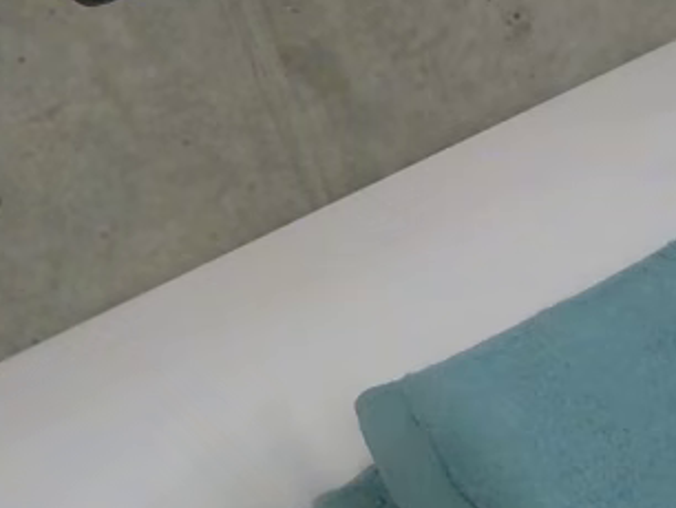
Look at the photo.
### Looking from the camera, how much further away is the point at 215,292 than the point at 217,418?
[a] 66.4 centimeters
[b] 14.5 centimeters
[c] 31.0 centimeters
[b]

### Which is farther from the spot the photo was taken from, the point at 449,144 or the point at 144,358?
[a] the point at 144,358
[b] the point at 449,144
[b]

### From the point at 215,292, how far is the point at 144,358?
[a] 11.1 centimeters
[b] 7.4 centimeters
[b]

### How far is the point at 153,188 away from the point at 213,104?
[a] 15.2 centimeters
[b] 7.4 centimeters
[b]

